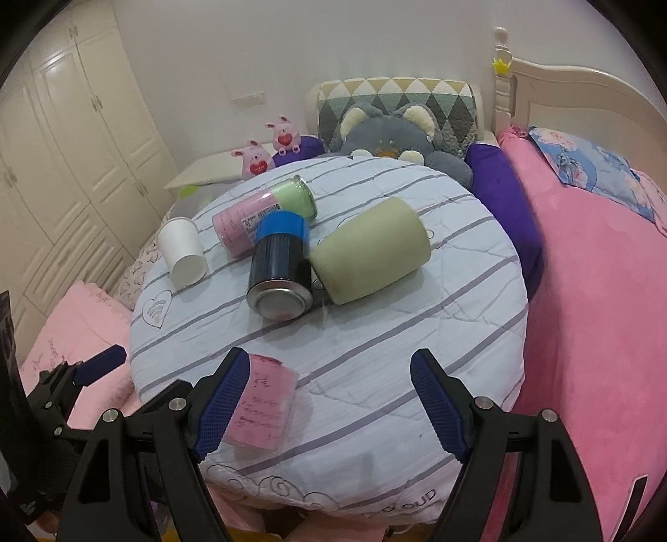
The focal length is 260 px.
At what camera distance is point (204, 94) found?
1127mm

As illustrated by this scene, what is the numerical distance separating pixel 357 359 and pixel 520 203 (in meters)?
0.623

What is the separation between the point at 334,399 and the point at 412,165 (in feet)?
1.331

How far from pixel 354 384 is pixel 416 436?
0.069 m

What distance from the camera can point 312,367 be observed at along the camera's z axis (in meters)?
0.225

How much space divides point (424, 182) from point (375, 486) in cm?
39.9

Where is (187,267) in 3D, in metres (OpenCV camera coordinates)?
(-0.188, -0.024, 0.307)

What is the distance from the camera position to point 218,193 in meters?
1.099

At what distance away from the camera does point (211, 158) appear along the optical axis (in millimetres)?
1467

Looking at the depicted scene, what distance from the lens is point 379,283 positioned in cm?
23.8

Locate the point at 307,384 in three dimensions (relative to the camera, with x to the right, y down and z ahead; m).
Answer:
(-0.019, 0.087, 0.215)

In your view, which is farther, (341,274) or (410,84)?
(410,84)

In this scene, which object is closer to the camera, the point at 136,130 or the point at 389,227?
the point at 389,227

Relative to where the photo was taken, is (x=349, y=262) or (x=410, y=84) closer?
(x=349, y=262)

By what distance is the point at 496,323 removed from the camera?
208 millimetres

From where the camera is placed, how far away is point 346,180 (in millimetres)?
412

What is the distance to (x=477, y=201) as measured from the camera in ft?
1.069

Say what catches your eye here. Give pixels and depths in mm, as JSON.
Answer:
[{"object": "cup", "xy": [183, 252], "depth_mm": 297}]
